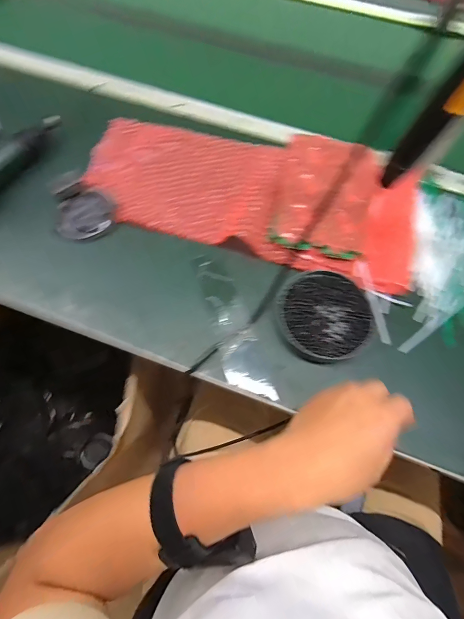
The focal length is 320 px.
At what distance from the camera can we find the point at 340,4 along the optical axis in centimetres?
75.6

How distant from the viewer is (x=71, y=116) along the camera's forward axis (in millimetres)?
634

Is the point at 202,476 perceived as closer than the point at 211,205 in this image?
Yes

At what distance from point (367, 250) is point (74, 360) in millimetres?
809

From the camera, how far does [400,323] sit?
1.283ft

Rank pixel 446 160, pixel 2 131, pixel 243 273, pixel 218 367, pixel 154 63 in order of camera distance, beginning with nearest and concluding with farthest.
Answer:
pixel 218 367 < pixel 243 273 < pixel 2 131 < pixel 154 63 < pixel 446 160

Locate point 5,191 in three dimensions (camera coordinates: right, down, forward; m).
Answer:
(-0.347, -0.181, 0.483)

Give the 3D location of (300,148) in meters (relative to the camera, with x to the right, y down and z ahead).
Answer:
(0.105, -0.248, 0.485)

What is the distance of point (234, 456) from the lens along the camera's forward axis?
261 millimetres

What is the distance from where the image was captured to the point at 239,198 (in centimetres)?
44.5

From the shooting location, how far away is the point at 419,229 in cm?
44.1

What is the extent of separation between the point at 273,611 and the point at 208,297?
30.0cm

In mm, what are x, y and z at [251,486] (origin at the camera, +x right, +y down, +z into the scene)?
(16, 140, 250)

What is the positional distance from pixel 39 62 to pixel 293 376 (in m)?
0.737

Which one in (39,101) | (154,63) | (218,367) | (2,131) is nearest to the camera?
(218,367)

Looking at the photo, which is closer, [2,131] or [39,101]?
[2,131]

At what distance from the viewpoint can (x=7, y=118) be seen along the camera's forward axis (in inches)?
22.90

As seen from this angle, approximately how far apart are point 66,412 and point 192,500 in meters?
0.761

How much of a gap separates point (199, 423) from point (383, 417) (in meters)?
0.337

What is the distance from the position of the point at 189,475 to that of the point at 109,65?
0.811 metres

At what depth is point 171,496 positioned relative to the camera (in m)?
0.257

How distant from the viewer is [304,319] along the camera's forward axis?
1.249 feet

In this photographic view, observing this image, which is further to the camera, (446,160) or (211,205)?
(446,160)
